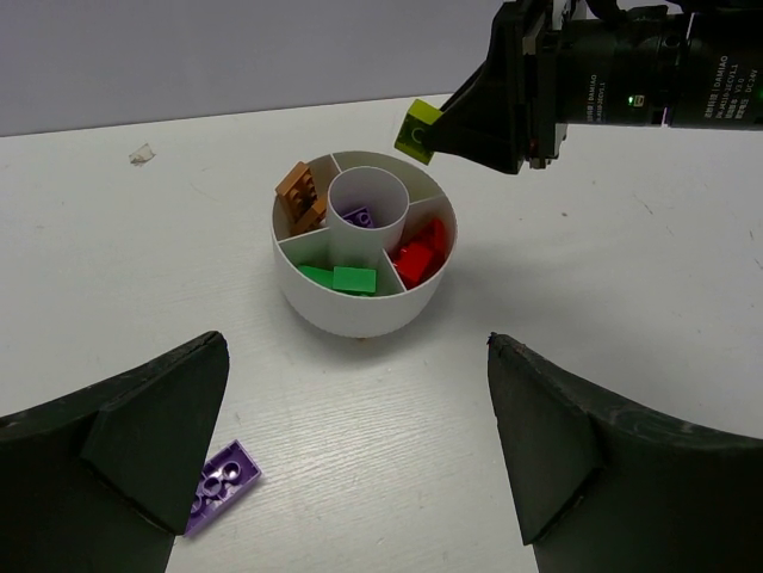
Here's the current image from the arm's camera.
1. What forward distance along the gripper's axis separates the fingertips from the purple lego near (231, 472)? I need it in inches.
~1.3 in
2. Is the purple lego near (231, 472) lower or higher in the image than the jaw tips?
lower
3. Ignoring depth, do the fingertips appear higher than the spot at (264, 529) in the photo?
yes
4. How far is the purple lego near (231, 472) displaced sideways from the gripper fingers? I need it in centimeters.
left by 9.9 cm
